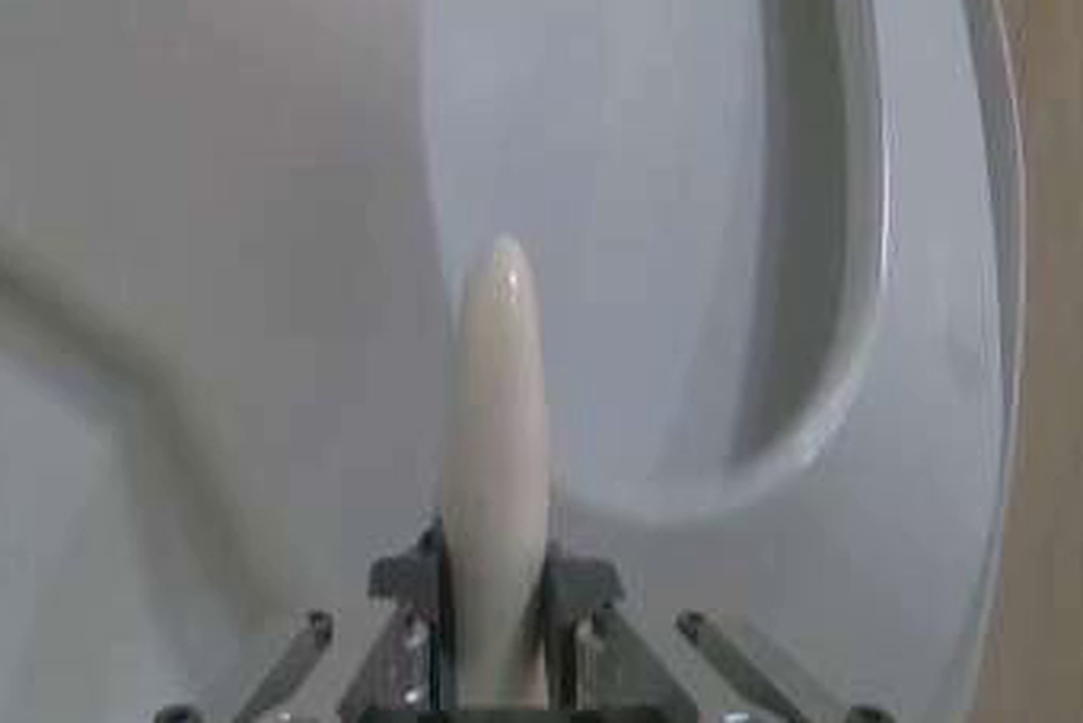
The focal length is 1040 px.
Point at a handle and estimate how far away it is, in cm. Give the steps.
Location: (501, 412)
Edge pixels: (444, 472), (549, 472)
Apparent size = 549 - 444 = 105 px
Physical size ~ 2.0 cm
Distance = focal length * physical size / apparent size = 1040 * 2.0 / 105 = 19.8 cm
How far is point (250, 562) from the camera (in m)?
0.308
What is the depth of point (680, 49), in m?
0.441
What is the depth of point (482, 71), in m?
0.386
